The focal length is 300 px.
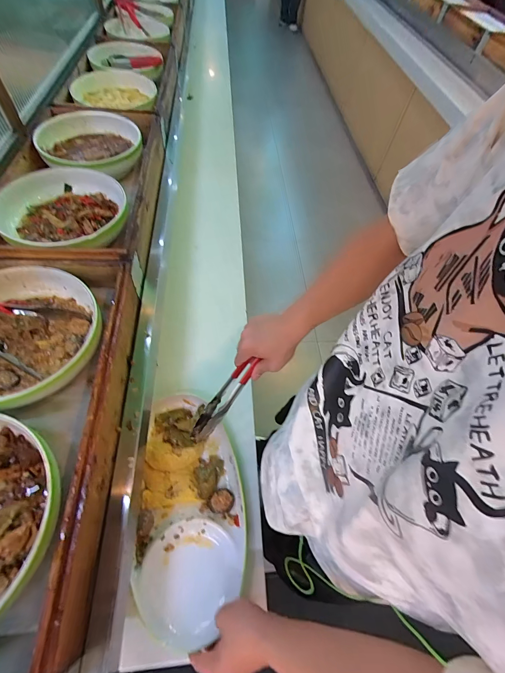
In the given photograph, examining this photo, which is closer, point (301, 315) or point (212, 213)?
point (301, 315)

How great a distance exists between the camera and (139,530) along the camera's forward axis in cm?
46.9

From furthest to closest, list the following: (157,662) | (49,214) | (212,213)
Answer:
(212,213)
(49,214)
(157,662)

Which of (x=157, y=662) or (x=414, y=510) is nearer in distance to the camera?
(x=414, y=510)

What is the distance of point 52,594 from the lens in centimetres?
29.5

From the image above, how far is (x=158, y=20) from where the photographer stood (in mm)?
1294

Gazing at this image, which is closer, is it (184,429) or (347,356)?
(347,356)

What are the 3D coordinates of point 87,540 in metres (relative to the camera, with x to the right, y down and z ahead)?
(-0.201, 0.248, 0.363)

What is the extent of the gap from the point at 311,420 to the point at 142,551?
36.3 centimetres

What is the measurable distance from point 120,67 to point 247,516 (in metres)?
1.32

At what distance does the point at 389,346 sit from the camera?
259 mm

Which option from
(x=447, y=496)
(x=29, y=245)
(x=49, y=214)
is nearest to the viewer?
(x=447, y=496)

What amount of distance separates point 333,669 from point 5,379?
1.800 ft

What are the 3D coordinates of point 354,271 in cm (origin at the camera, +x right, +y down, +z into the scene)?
(14.1, -9.0, 41.2)

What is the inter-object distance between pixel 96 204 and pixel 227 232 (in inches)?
35.91

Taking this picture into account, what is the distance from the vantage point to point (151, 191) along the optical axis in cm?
69.8

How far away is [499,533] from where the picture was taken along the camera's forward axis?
0.14 metres

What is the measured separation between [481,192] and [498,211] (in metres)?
0.04

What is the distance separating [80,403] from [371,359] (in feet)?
1.43

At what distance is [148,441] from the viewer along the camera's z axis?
1.851ft

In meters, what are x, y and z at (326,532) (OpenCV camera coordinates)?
(0.076, 0.202, 0.307)

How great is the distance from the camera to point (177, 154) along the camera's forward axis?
99.0 cm

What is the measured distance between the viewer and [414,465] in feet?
0.63
